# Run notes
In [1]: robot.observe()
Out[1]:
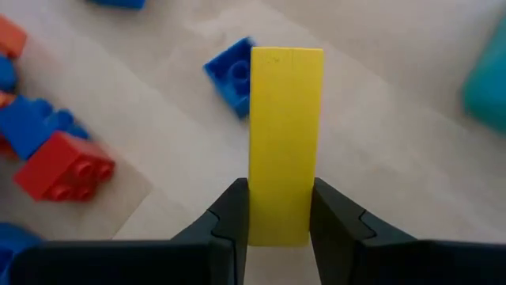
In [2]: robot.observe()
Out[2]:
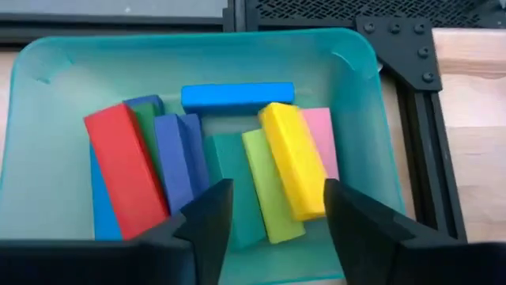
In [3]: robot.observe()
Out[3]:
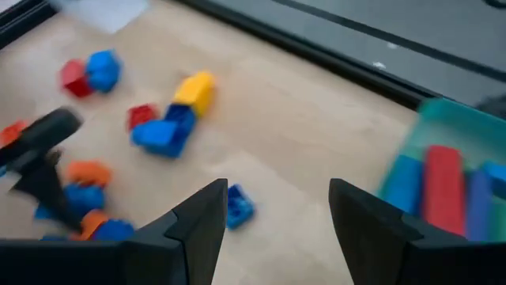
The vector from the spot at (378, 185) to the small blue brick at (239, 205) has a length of 14.3 centimetres.
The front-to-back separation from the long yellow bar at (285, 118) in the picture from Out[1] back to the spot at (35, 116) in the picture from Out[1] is 4.8 centimetres.
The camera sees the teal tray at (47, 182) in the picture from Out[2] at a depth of 13.7 centimetres.
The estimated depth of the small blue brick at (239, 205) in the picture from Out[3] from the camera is 25.1 centimetres.
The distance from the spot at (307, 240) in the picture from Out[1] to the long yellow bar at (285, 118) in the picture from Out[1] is 4.6 centimetres.
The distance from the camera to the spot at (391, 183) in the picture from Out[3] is 24.8 centimetres.
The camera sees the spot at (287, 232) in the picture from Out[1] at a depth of 9.5 centimetres.
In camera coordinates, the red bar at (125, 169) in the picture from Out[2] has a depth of 13.9 centimetres.
